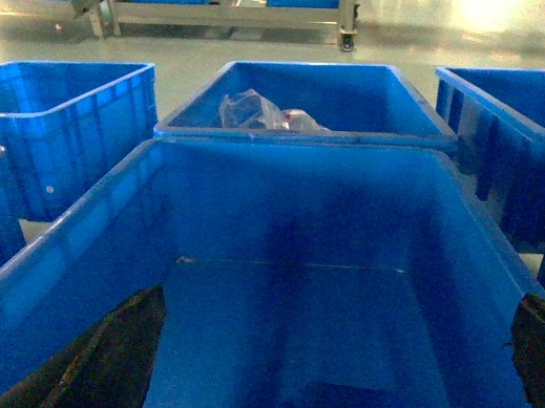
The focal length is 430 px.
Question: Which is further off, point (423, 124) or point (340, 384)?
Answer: Point (423, 124)

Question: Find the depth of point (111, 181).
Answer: ~37.8 centimetres

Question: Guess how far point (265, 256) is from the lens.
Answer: ~52.1 centimetres

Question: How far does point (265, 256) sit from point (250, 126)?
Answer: ~24.1 centimetres

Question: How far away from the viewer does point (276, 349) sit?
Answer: ~41.1 centimetres

